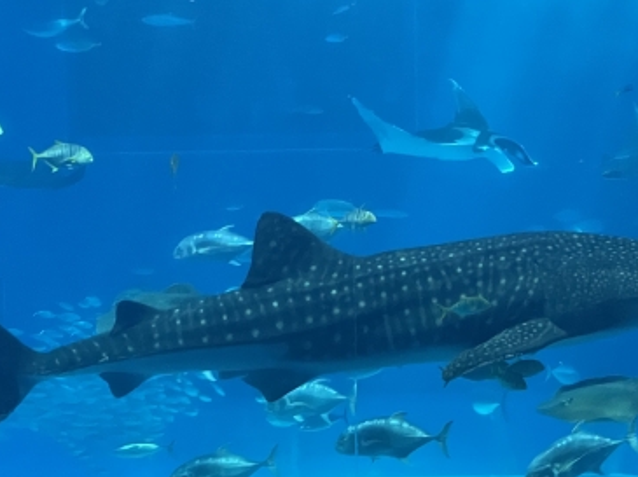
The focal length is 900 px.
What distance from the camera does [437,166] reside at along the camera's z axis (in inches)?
1349

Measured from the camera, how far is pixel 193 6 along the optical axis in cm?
2862

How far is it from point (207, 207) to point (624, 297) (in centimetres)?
2417

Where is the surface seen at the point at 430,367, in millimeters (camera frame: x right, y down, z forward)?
(2909, 3346, 23430)

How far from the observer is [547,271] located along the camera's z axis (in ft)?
16.9

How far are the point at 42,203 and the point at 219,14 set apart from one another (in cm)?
805

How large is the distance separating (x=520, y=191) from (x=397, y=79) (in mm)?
6054

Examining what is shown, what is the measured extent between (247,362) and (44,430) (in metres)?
14.7

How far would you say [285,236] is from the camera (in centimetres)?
546

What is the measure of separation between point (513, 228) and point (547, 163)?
2.79 m

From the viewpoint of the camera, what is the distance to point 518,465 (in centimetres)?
2224

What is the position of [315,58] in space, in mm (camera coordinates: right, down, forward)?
(-117, -6240, 31050)

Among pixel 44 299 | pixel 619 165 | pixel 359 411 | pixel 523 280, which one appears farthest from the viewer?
pixel 44 299

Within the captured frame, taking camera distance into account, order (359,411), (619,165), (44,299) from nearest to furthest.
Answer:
(619,165)
(359,411)
(44,299)

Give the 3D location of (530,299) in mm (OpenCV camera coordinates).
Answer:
(1211, 350, 5120)

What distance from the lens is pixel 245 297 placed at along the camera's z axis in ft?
17.5

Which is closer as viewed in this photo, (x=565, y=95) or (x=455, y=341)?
(x=455, y=341)

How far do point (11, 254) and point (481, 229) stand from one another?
16.4 meters

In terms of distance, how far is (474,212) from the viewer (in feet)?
110

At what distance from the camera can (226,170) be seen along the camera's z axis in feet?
95.1

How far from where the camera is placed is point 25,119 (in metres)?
27.3

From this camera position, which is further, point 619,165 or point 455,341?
point 619,165

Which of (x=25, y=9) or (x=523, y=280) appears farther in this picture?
(x=25, y=9)
